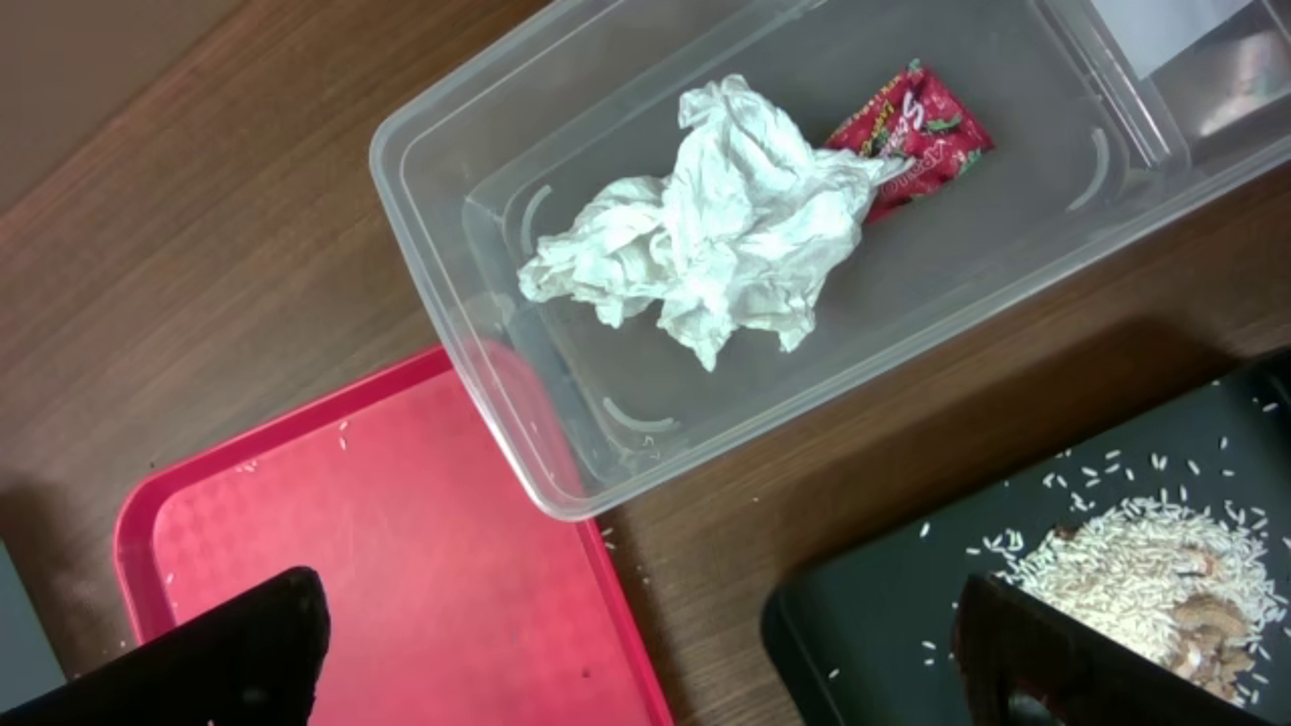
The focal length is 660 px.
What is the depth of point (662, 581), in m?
0.347
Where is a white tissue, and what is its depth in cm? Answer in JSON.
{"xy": [719, 238], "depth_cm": 30.4}
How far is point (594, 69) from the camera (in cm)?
31.2
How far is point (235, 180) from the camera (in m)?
0.405
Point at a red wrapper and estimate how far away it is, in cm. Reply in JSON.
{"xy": [912, 124], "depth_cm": 30.7}
